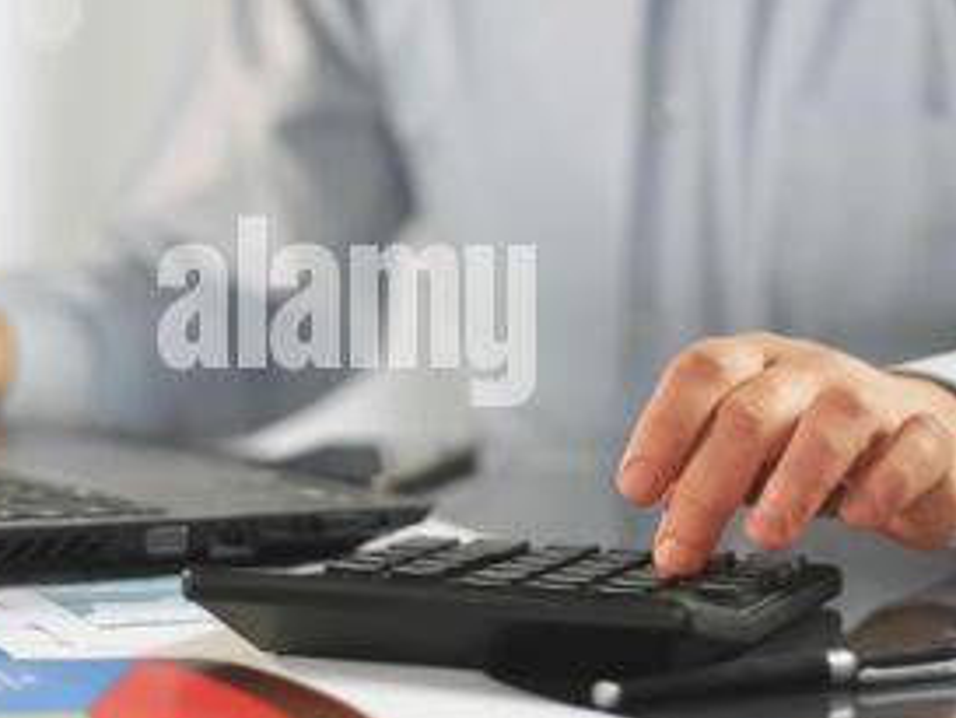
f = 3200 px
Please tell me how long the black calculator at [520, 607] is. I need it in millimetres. I'd say 171 millimetres.
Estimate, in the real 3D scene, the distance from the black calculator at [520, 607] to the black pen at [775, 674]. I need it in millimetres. Estimated: 71 millimetres.
